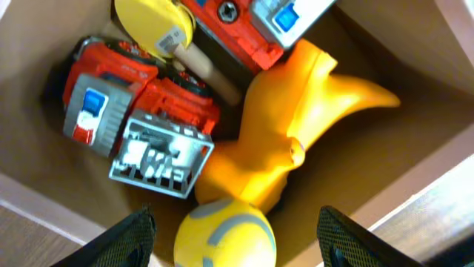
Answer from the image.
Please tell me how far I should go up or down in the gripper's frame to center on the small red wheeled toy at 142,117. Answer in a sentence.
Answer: In the tool frame, the vertical correction needed to align with the small red wheeled toy at 142,117 is 1.1 inches up.
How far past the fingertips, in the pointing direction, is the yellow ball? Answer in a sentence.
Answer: The approach depth from the fingertips to the yellow ball is about 0.5 inches.
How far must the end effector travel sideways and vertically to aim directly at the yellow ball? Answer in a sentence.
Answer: The gripper is lined up with the yellow ball once it moves 0.2 inches left and 1.0 inches down.
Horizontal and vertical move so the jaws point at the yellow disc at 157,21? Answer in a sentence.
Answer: Before approaching the yellow disc at 157,21, the arm must first move 1.9 inches left and 2.7 inches up.
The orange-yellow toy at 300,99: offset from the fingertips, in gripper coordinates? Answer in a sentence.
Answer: Measured from the fingertips in gripper coordinates, the orange-yellow toy at 300,99 lies 1.4 inches right, 1.1 inches up and 2.5 inches forward.
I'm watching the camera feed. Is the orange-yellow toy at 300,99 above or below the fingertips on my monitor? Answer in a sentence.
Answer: The orange-yellow toy at 300,99 appears above the fingertips in the image.
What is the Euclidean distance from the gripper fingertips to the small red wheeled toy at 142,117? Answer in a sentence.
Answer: The gap between the jaw tips and the small red wheeled toy at 142,117 is about 2.6 inches.
